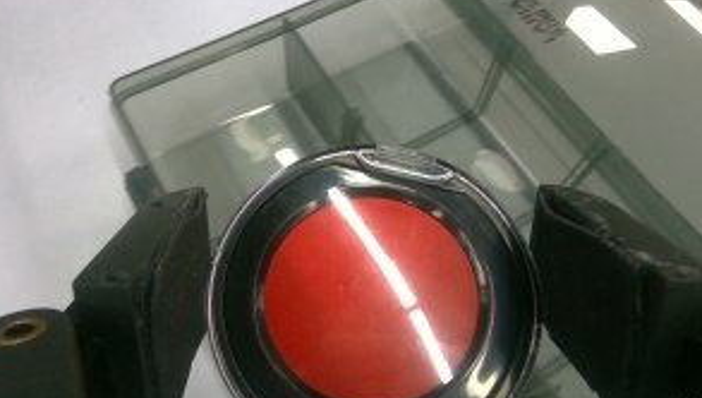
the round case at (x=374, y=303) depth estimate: 85 mm
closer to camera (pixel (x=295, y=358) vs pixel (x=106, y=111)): pixel (x=295, y=358)
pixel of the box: (x=494, y=80)
